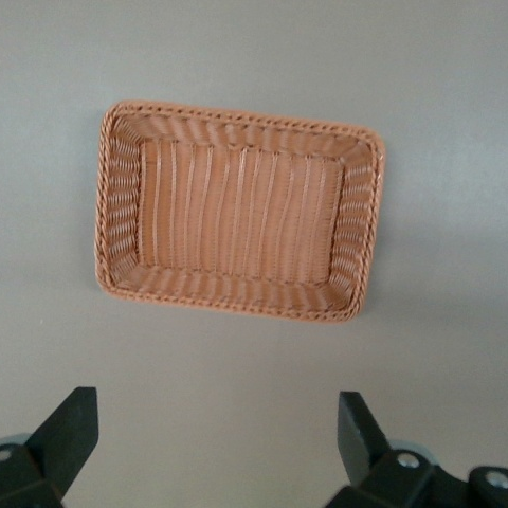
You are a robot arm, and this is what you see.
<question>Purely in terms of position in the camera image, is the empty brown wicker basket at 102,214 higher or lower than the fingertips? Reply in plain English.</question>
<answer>The empty brown wicker basket at 102,214 is higher in the camera image.</answer>
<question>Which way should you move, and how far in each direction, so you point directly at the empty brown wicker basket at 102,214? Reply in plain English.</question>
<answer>Approximately 6.6 inches left and 3.4 inches up.</answer>
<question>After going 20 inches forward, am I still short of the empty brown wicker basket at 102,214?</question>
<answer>no</answer>
